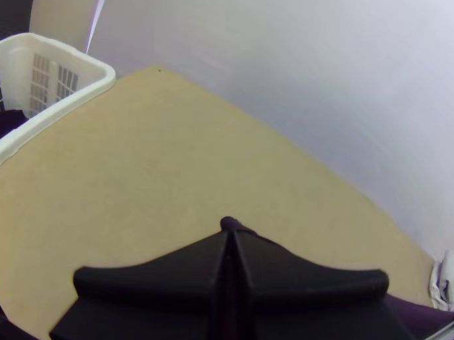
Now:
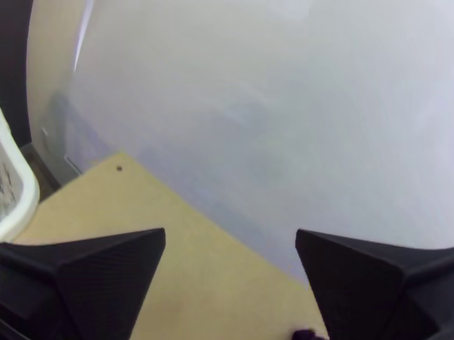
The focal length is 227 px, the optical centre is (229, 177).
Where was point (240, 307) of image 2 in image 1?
[244, 133]
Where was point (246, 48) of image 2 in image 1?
[231, 9]
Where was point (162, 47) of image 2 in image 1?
[176, 11]
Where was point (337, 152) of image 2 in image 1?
[289, 64]
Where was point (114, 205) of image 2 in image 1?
[164, 84]
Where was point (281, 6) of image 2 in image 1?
out of view
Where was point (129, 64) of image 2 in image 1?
[149, 23]
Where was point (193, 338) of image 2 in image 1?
[221, 139]
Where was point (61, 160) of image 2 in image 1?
hidden
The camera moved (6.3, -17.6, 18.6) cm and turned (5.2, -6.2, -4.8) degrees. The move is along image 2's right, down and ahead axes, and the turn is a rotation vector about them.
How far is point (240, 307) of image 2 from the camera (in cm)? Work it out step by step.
Match in image 1: (244, 133)
Lens distortion: too large to triangulate
Depth ≈ 21.3 cm
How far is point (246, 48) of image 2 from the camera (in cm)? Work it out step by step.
Match in image 1: (231, 9)
Lens distortion: too large to triangulate
Depth ≈ 27.8 cm
